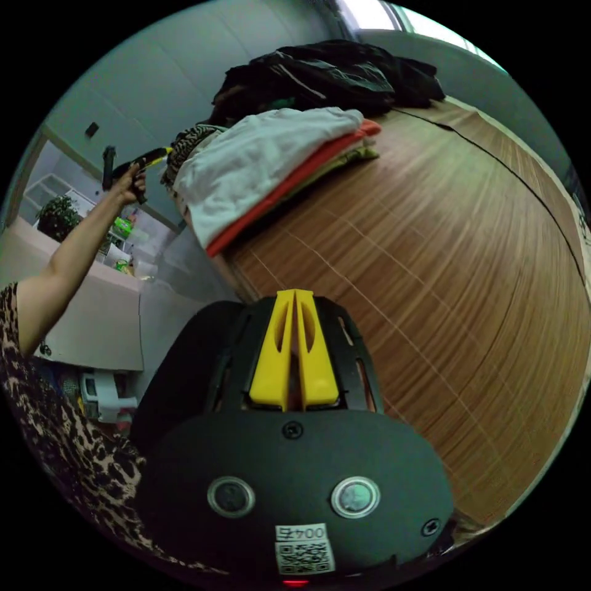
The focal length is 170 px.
camera proximity the spot at x=164, y=202 vs the spot at x=324, y=369: The spot at x=324, y=369
camera depth of the spot at x=307, y=215: 261 mm
more distant of the spot at x=327, y=168 / the spot at x=192, y=387: The spot at x=327, y=168
closer to camera (the spot at x=262, y=193 vs the spot at x=425, y=240): The spot at x=425, y=240
the spot at x=327, y=168 ↔ the spot at x=425, y=240 distance: 201 mm
